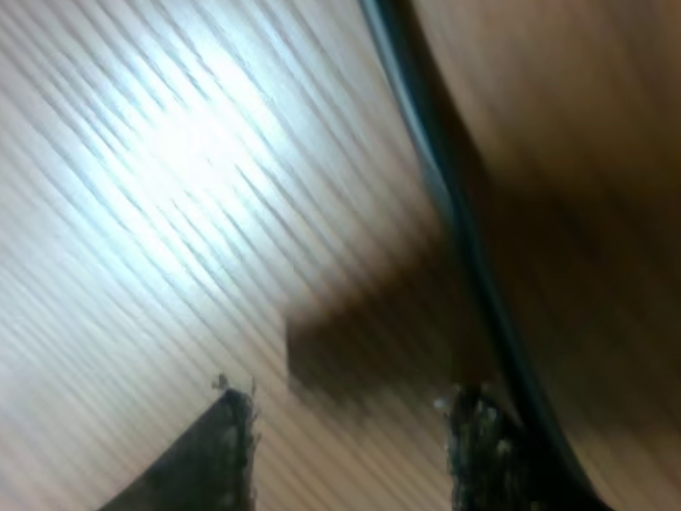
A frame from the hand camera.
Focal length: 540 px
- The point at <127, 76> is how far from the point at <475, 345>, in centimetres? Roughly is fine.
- 7 cm
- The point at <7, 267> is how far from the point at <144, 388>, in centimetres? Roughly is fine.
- 4 cm
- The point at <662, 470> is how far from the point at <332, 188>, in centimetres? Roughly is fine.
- 8 cm
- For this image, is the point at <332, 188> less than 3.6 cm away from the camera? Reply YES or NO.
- NO
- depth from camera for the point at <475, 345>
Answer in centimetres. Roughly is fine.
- 9 cm
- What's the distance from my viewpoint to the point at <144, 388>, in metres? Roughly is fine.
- 0.12 m
